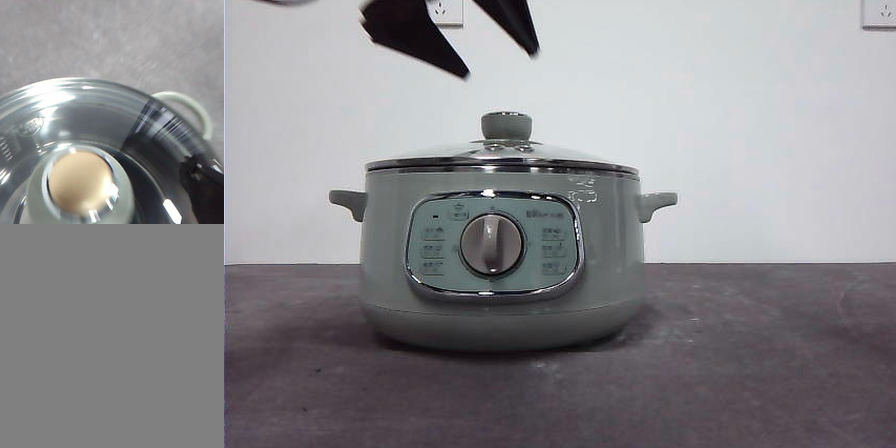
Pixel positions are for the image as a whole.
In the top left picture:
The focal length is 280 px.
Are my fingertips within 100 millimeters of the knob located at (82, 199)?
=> yes
